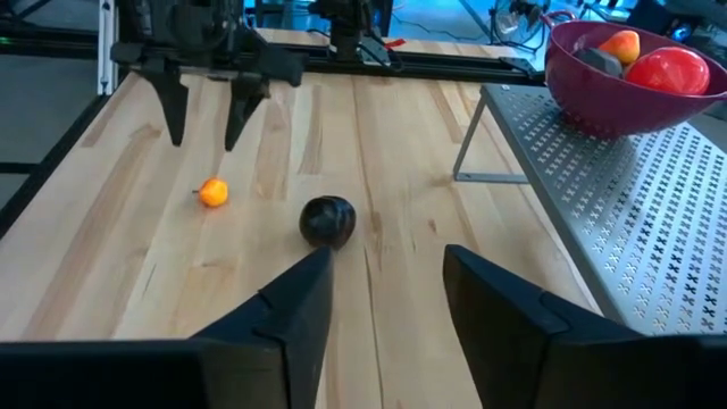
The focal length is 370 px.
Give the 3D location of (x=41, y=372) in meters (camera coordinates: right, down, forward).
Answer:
(-0.030, 0.016, 0.035)

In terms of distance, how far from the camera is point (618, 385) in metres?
0.046

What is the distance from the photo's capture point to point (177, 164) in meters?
0.473

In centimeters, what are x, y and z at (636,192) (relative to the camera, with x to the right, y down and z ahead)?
(23.4, -1.0, 31.0)

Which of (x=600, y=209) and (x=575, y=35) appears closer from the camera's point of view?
(x=600, y=209)

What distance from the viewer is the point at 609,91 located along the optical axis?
0.296 m

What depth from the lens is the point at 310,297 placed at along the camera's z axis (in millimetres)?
75

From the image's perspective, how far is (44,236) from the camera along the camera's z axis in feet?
1.230

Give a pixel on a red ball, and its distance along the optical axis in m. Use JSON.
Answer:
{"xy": [670, 68], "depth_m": 0.290}

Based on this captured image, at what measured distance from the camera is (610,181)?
1.041ft

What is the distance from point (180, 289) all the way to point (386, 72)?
53.3 centimetres

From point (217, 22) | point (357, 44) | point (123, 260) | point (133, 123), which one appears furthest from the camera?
point (357, 44)

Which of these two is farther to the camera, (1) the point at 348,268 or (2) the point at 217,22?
(1) the point at 348,268

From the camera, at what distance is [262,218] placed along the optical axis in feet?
1.390

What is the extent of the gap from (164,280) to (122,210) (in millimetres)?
115

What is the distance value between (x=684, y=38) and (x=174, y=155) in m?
3.308

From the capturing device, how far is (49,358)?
0.034 m

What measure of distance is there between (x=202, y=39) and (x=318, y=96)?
0.319 m
